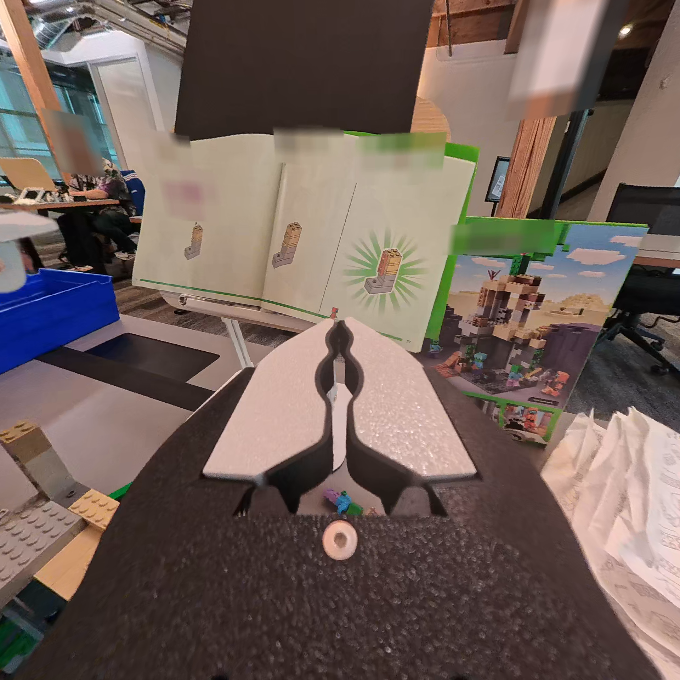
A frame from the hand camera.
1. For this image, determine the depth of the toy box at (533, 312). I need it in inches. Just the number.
12.3
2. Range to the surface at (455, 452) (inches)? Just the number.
2.7
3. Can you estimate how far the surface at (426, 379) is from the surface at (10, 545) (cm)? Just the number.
27.3
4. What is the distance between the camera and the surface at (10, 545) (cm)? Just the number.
17.7
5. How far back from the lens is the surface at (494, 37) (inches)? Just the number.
183.8
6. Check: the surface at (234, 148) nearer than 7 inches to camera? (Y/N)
N.
